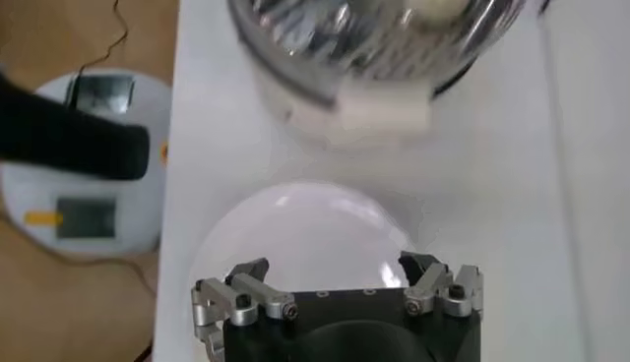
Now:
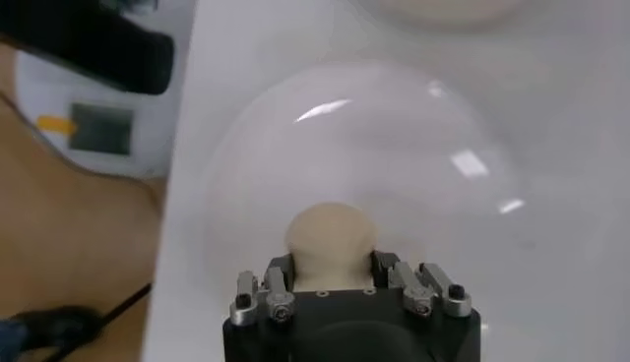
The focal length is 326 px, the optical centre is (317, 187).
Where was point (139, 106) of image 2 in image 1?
[121, 193]
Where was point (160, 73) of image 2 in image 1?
[139, 161]
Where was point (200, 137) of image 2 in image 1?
[179, 249]
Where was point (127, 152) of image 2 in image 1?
[112, 235]
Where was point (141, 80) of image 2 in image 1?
[120, 170]
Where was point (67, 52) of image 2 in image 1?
[54, 161]
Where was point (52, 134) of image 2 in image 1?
[39, 228]
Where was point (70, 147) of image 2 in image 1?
[57, 237]
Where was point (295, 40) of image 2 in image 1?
[245, 165]
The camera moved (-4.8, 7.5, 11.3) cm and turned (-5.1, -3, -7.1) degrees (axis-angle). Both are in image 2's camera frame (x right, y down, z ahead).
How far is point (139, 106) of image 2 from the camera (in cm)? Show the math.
In image 1: (121, 193)
Lens distortion: small
Corrected for the turn = (121, 193) rotated by (5.1, 3, 7.1) degrees = (145, 142)
Disparity in y = 142 − 106 = 36 px
Pixels from centre = 142 − 187 = -45 px
Depth = (focal length × move down − pixels from centre × move ahead) ÷ disparity = (326 × 7.5 − (-45) × 11.3) ÷ 36 = (2445 − (-508.5)) ÷ 36 = 2953.5 ÷ 36 = 82.0 cm
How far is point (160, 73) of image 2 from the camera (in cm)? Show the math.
In image 1: (139, 161)
Lens distortion: small
Corrected for the turn = (139, 161) rotated by (5.1, 3, 7.1) degrees = (164, 112)
Disparity in y = 112 − 73 = 39 px
Pixels from centre = 112 − 187 = -75 px
Depth = (focal length × move down − pixels from centre × move ahead) ÷ disparity = (326 × 7.5 − (-75) × 11.3) ÷ 39 = (2445 − (-847.5)) ÷ 39 = 3292.5 ÷ 39 = 84.4 cm
